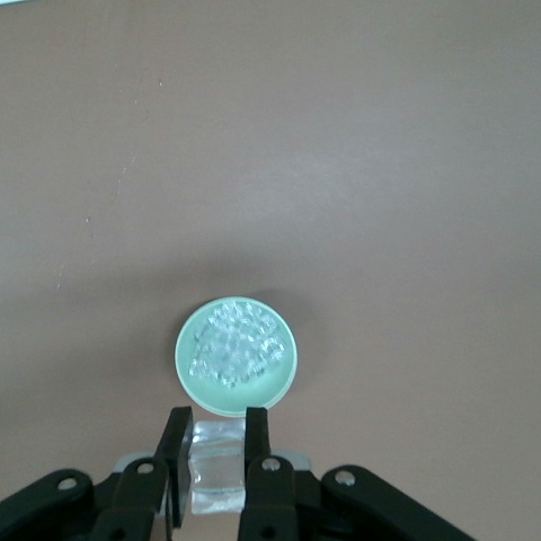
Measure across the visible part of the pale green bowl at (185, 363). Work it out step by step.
Physical span ≈ 13.7 cm
Edges: (177, 375), (293, 338)
Span in pixels = √((293 - 177)² + (375 - 338)²) = 122 px
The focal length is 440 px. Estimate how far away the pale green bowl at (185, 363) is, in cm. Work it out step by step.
Distance = focal length · physical span / span in pixels = 440 · 13.7 / 122 = 49.4 cm
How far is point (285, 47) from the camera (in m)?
0.49
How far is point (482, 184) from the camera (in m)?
0.51
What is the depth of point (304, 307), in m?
0.53
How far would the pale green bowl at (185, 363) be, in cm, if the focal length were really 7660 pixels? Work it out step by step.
Distance = focal length · physical span / span in pixels = 7660 · 13.7 / 122 = 860.2 cm
